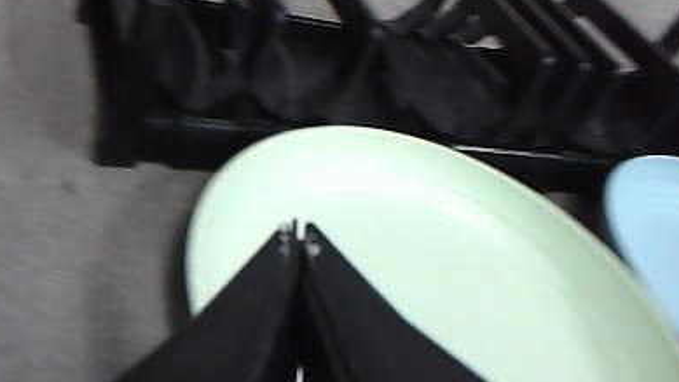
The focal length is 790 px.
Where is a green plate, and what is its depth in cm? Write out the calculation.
Position in the image: (477, 259)
Opposite edges: (201, 196), (667, 324)
Apparent span = √((667 - 201)² + (324 - 196)²) = 483 px
Real span ≈ 19.8 cm
Depth = focal length · real span / apparent span = 790 · 19.8 / 483 = 32.4 cm
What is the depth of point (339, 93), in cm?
35.5
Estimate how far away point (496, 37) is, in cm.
40.5
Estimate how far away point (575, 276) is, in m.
0.35
